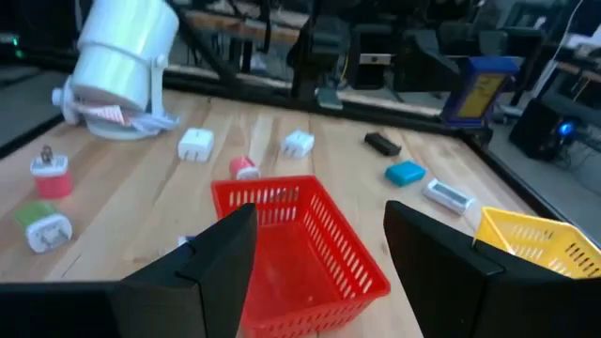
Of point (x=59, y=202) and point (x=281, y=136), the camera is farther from point (x=281, y=136).
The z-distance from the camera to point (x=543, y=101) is 2.923 metres.
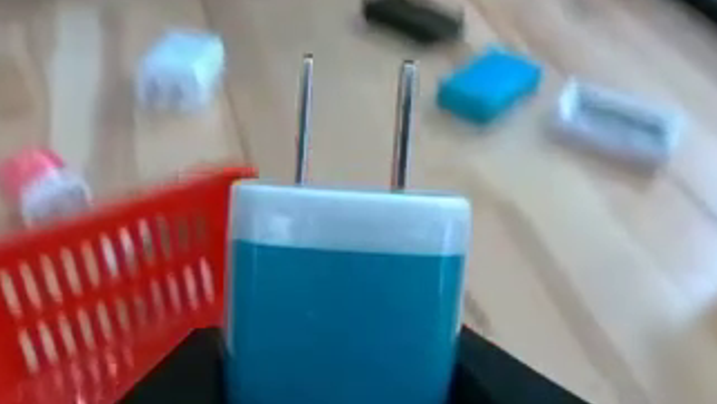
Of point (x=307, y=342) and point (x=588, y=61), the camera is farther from point (x=588, y=61).
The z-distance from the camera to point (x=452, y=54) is 0.482 metres.
